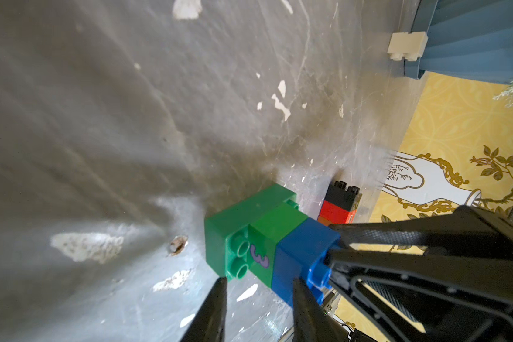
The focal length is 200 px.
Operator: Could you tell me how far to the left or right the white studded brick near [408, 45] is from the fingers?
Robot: 171 millimeters right
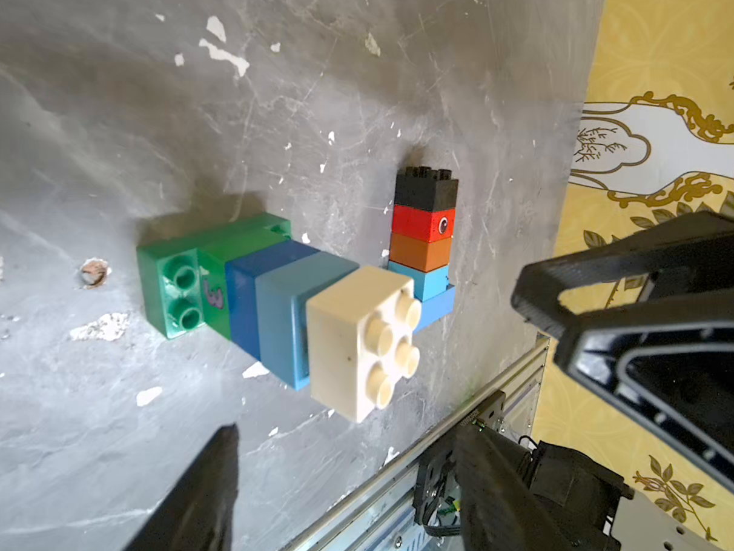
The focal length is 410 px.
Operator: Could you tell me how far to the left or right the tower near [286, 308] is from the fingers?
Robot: 17 millimeters left
